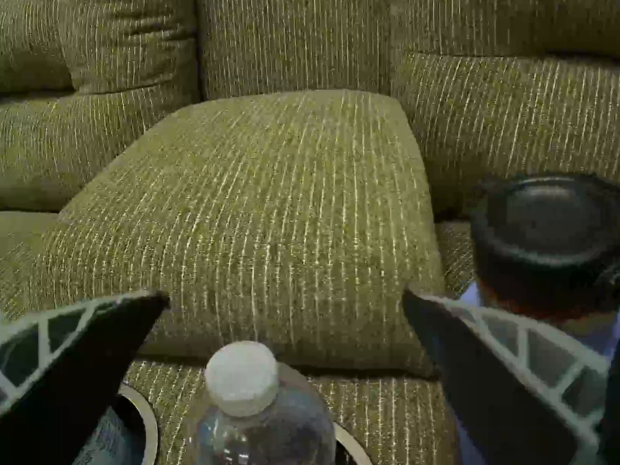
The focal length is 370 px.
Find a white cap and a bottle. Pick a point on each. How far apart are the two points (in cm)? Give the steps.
White cap: pixel (241, 370), depth ≈ 13.0 cm
Bottle: pixel (262, 436), depth ≈ 12.7 cm
Difference in the image plane ≈ 2.5 cm
Depth difference = 13.0 − 12.7 = 0.3 cm
Total distance = √(difference in the image plane² + depth difference²) = √(2.5² + 0.3²) = 2.5 cm
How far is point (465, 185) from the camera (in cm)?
44.7
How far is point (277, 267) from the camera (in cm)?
22.5
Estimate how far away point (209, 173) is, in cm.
30.2
